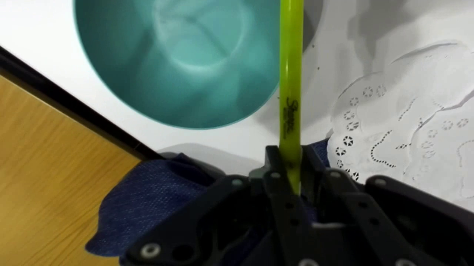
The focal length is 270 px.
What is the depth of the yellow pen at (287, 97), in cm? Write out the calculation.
Physical size ≈ 1.2 cm
Endpoints: (279, 97), (300, 97)
Size in pixels = 300 − 279 = 21 px
Distance from the camera = focal length × physical size ÷ size in pixels = 270 × 1.2 ÷ 21 = 15.4 cm
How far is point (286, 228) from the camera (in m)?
0.086
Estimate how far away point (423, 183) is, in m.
0.406
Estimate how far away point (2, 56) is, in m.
0.315
